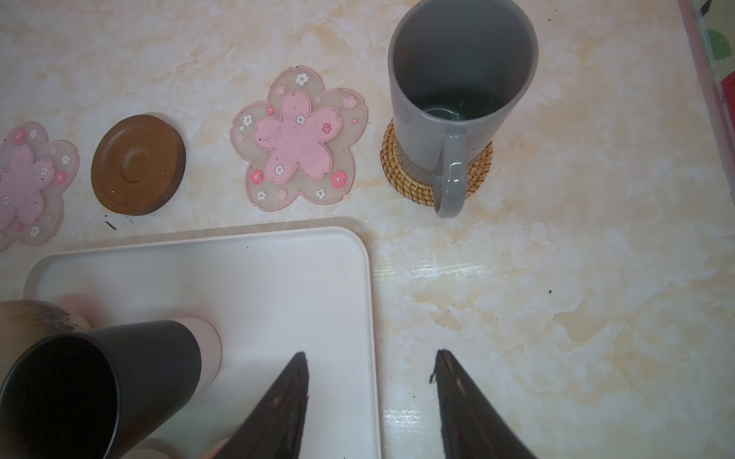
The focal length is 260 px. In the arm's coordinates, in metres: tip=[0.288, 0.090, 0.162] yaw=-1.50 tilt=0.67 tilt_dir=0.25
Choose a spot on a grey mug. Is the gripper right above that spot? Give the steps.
Grey mug: at (463, 51)
Spot straight below the gripper: (390, 308)
Gap right in the picture ≈ 0.059 m
Gap up in the picture ≈ 0.174 m
Picture right, in the arm's axes = (cos(yaw), sin(yaw)) = (cos(-1.50), sin(-1.50)) = (0.071, -0.997)
Picture up, in the arm's axes = (-sin(yaw), cos(yaw)) = (0.997, 0.071)
Move = gap right × picture right + gap up × picture up = 0.059 × (0.071, -0.997) + 0.174 × (0.997, 0.071) = (0.178, -0.046) m
Goal = tip + move = (0.288, 0.090) + (0.178, -0.046) = (0.466, 0.044) m
Length of the move = √(0.178² + (-0.046)²) = 0.184 m
Lined up (within 0.02 m)? 0.184 ≥ 0.02, so no
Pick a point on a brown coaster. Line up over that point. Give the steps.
Brown coaster: at (139, 163)
Spot straight below the gripper: (390, 308)
Gap right in the picture ≈ -0.282 m
Gap up in the picture ≈ 0.147 m
Picture right, in the arm's axes = (cos(yaw), sin(yaw)) = (cos(-1.50), sin(-1.50)) = (0.071, -0.997)
Picture up, in the arm's axes = (-sin(yaw), cos(yaw)) = (0.997, 0.071)
Move = gap right × picture right + gap up × picture up = -0.282 × (0.071, -0.997) + 0.147 × (0.997, 0.071) = (0.127, 0.292) m
Goal = tip + move = (0.288, 0.090) + (0.127, 0.292) = (0.415, 0.382) m
Length of the move = √(0.127² + 0.292²) = 0.318 m
Lined up before the move (within 0.02 m)? 0.318 ≥ 0.02, so no
